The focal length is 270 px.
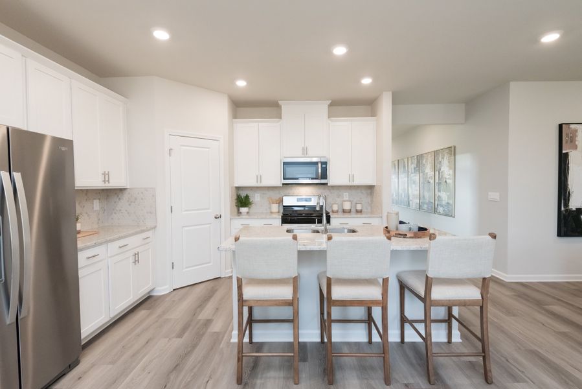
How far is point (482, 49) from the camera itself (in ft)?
8.89

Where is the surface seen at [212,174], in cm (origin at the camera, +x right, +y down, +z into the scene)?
(-113, -28, 382)

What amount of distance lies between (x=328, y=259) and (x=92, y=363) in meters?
2.02

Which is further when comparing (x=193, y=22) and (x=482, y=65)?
(x=482, y=65)

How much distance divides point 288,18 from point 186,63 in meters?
1.41

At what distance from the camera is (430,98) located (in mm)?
4309

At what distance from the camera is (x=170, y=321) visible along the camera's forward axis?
271 cm

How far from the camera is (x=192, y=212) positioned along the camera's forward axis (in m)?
3.62

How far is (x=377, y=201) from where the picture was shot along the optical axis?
167 inches

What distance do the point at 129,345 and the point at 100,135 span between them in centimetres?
211

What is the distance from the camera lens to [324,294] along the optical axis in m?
1.89

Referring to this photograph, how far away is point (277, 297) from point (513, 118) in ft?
13.1

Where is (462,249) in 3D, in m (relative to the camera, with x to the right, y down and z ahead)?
(1.13, 0.36, 1.75)

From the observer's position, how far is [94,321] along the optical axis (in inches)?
91.1

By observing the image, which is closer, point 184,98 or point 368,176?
point 184,98

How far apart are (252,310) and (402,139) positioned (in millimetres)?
6240

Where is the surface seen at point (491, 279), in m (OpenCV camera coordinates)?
(2.88, 1.22, 3.81)

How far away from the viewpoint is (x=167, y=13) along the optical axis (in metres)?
2.10

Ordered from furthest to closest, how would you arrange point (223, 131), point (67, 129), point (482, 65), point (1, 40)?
point (223, 131) → point (482, 65) → point (67, 129) → point (1, 40)

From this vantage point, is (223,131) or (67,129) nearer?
(67,129)

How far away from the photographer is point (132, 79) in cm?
332

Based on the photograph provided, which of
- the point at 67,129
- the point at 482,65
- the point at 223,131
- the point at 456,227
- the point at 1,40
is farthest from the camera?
the point at 456,227

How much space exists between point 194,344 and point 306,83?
3.23m
